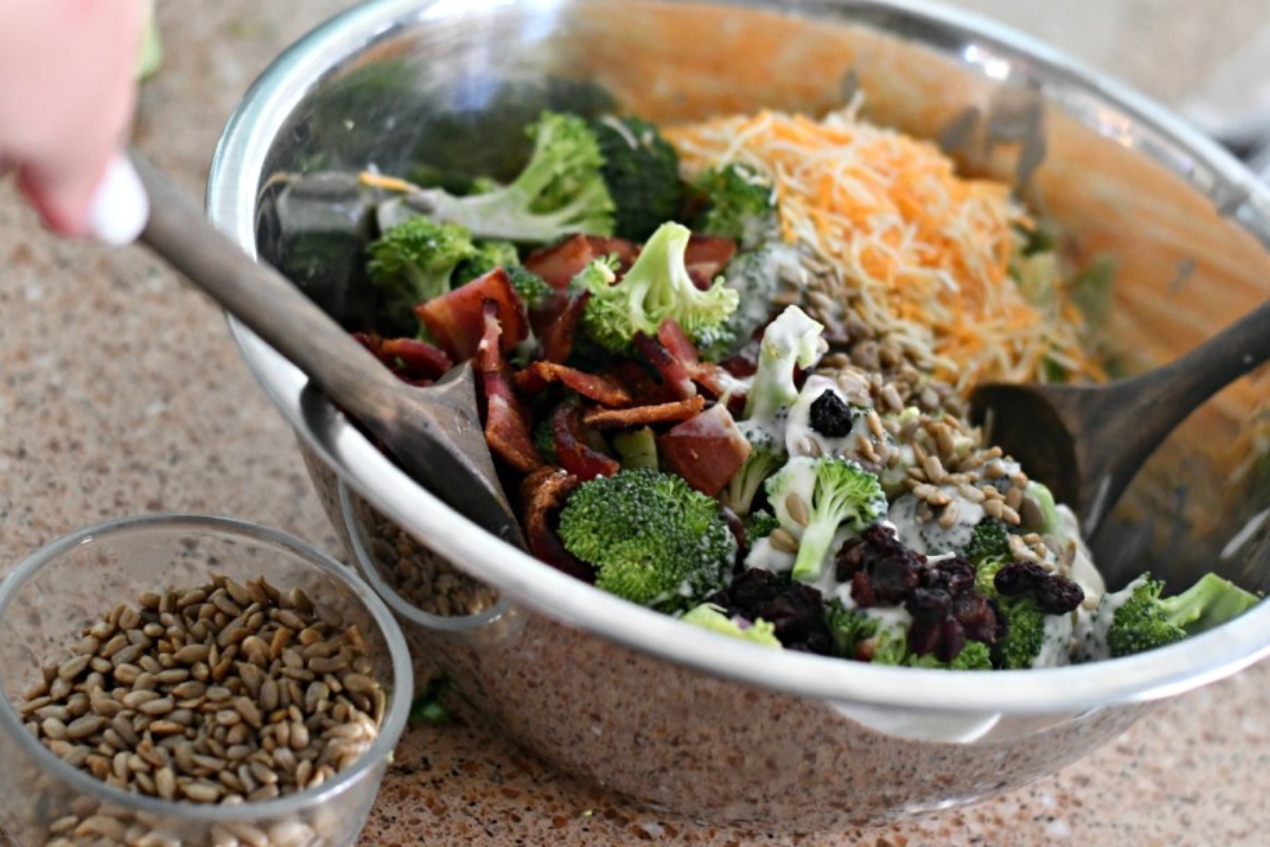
Q: Give me the depth of pixel x=582, y=80.
A: 72.2 cm
Q: I'd like the distance from the camera to the broccoli floret at pixel x=532, y=192.
A: 67.9 cm
Q: What is the true 3D distance from pixel x=210, y=457 to the broccoli salad at pixel x=762, y=383?
A: 19.4 cm
Q: closer one? pixel x=1149, y=532 / the chopped bacon piece at pixel x=503, y=400
A: the chopped bacon piece at pixel x=503, y=400
